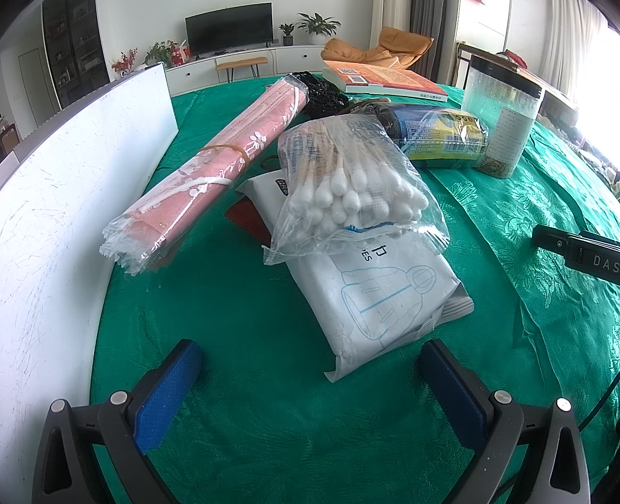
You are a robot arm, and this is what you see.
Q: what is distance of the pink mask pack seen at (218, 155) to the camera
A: The pink mask pack seen at (218, 155) lies at roughly 12.6 cm from the camera.
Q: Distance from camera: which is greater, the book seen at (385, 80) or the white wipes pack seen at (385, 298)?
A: Between the book seen at (385, 80) and the white wipes pack seen at (385, 298), the one lying at greater depth is the book.
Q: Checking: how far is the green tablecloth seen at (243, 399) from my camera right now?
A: In this image, the depth of the green tablecloth seen at (243, 399) is roughly 9.3 cm.
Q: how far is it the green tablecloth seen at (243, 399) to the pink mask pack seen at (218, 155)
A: The straight-line distance between the green tablecloth seen at (243, 399) and the pink mask pack seen at (218, 155) is 12.0 cm.
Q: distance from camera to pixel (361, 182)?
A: Along the camera's viewing axis, pixel (361, 182) is 8.6 cm out.
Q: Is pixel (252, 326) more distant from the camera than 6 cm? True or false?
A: true
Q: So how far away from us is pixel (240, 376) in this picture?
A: The depth of pixel (240, 376) is 9.9 cm.
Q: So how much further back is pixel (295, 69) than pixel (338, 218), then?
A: Pixel (295, 69) is more remote from the camera than pixel (338, 218) by 204.6 cm.
